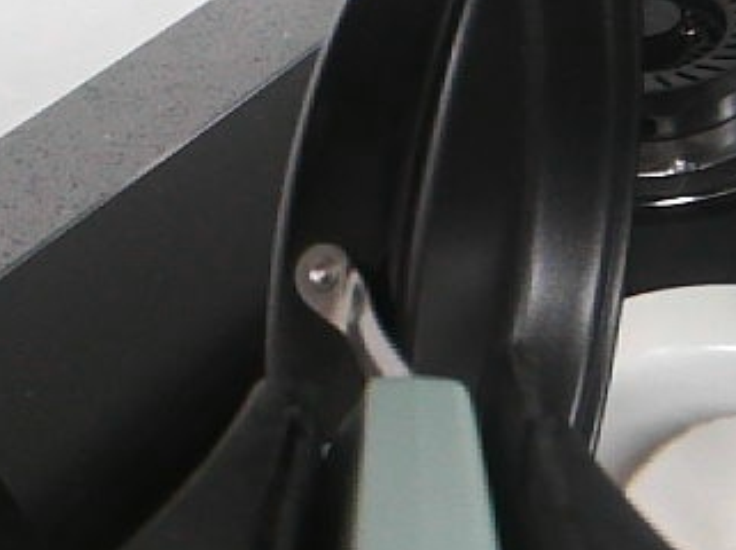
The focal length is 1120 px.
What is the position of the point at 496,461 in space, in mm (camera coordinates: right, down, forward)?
(12, 18, 109)

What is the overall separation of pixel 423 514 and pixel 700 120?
39.6cm

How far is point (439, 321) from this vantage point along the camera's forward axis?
0.254m

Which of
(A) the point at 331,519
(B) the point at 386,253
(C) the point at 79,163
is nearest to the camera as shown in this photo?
(A) the point at 331,519

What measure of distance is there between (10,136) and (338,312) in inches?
20.14

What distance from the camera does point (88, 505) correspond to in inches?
16.52

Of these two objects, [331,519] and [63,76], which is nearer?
[331,519]

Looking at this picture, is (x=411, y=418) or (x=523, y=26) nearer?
(x=411, y=418)

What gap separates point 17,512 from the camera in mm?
377

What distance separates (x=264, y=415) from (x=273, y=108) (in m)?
0.483

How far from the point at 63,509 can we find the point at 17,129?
26.7 centimetres

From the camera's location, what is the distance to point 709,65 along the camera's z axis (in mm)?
460

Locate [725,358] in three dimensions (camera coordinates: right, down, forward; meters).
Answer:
(0.105, 0.024, 0.328)

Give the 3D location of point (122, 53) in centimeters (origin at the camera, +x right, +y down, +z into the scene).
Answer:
(-13.7, -12.4, 63.3)

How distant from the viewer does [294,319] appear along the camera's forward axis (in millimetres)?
155

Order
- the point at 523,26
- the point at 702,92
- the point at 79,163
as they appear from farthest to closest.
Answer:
the point at 79,163
the point at 702,92
the point at 523,26

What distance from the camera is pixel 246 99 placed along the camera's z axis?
591mm

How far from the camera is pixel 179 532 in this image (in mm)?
89

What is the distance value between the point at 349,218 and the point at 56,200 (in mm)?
441

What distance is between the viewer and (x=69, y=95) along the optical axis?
63.2cm

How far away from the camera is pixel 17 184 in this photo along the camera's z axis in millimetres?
582

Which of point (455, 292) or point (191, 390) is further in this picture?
point (191, 390)

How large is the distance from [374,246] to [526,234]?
0.134 m
